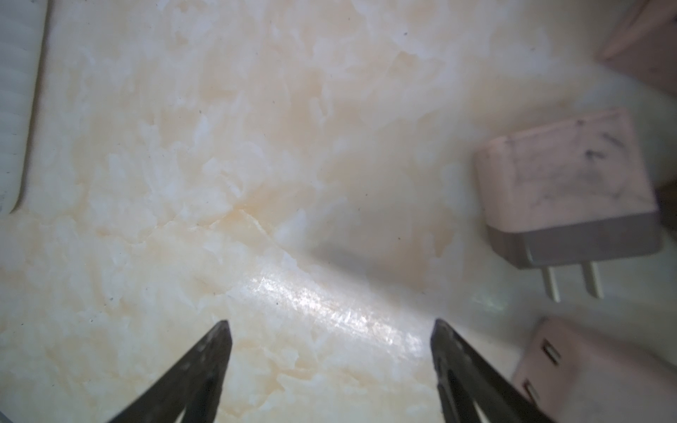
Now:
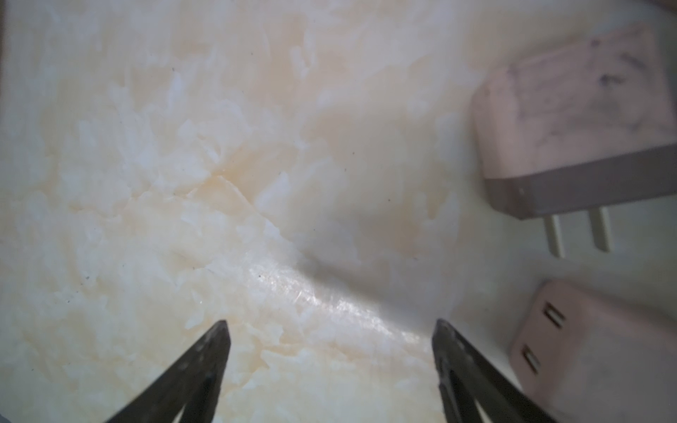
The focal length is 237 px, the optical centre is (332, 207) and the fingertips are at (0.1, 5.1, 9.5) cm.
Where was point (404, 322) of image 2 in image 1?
[413, 351]
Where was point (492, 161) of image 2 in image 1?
[493, 212]
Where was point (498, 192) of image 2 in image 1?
[498, 241]
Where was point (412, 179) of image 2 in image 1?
[420, 221]
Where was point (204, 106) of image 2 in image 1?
[228, 146]
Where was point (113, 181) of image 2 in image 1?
[140, 210]
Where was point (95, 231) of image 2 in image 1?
[120, 256]
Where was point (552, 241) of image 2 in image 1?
[548, 287]
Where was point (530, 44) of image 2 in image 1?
[525, 106]
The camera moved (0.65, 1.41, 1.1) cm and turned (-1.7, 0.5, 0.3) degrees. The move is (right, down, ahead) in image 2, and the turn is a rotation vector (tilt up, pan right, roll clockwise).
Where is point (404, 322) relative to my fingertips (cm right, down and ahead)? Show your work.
Same point in image 1: (413, 351)
Lens distortion: small, but non-square pixels can throw off triangulation
Depth ≈ 11.3 cm
Right of the camera ≈ 3.4 cm
Down from the camera ≈ 5.1 cm
Offset = (right, down, depth) − fingertips = (3.4, 5.1, 11.3) − (0.1, 5.1, 9.5) = (3.3, 0.0, 1.8) cm
If I closed now, would that point be between the fingertips? no
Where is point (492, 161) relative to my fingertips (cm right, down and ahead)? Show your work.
Same point in image 1: (493, 212)
Lens distortion: small, but non-square pixels can throw off triangulation
Depth ≈ 8.2 cm
Right of the camera = (x − centre x) × depth ÷ focal length = (492 − 332) × 8.2 ÷ 237 = 5.5 cm
Down from the camera = (y − centre y) × depth ÷ focal length = (161 − 207) × 8.2 ÷ 237 = -1.6 cm
Offset = (right, down, depth) − fingertips = (5.5, -1.6, 8.2) − (0.1, 5.1, 9.5) = (5.4, -6.7, -1.3) cm
If I closed now, would that point be between the fingertips? no
